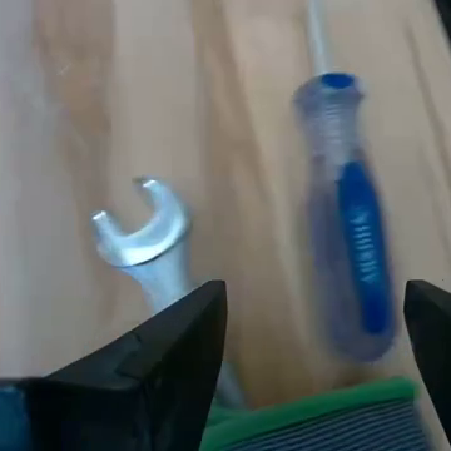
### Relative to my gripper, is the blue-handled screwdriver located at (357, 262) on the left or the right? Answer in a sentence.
In this image, the blue-handled screwdriver located at (357, 262) sits on the gripper's right.

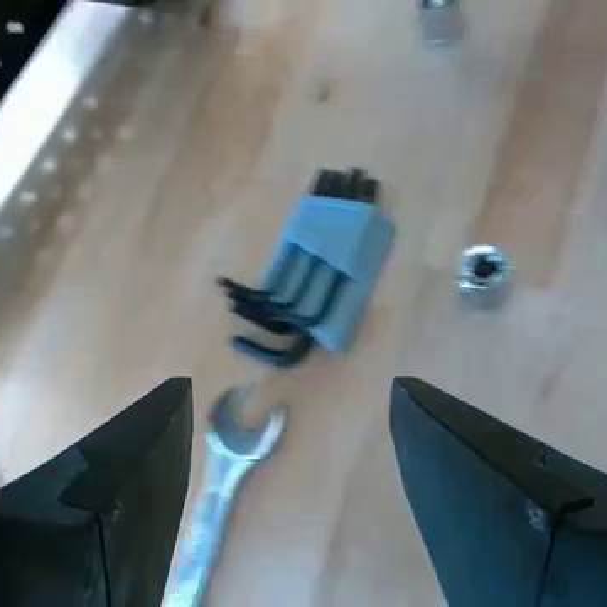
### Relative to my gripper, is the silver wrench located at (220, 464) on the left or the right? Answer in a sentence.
In this image, the silver wrench located at (220, 464) sits on the gripper's left.

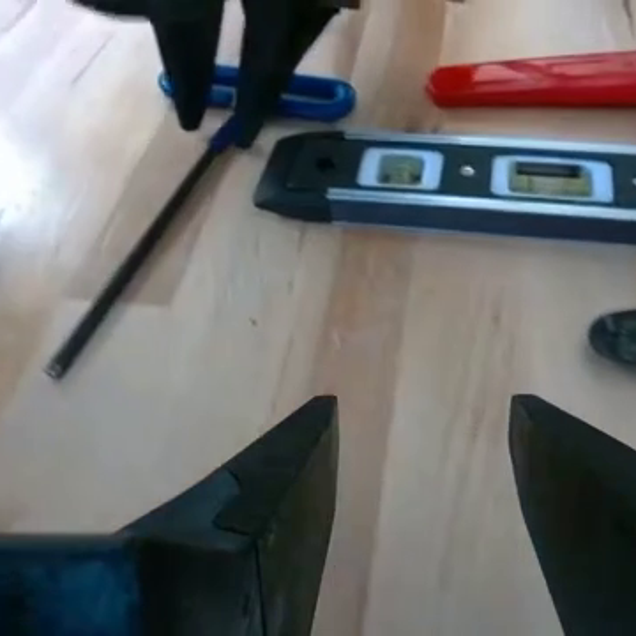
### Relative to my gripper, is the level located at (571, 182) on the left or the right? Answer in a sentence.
In this image, the level located at (571, 182) sits on the gripper's right.

